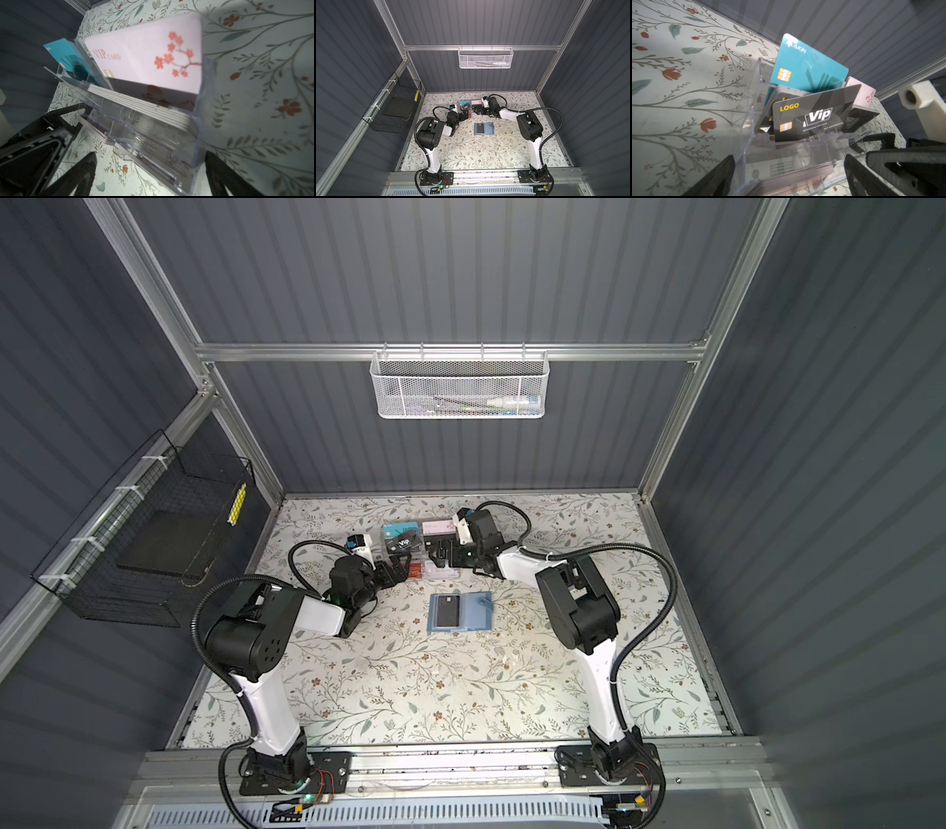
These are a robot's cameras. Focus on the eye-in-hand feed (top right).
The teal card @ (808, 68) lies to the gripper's right.
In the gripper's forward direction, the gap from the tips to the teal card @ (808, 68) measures 0.043 meters.
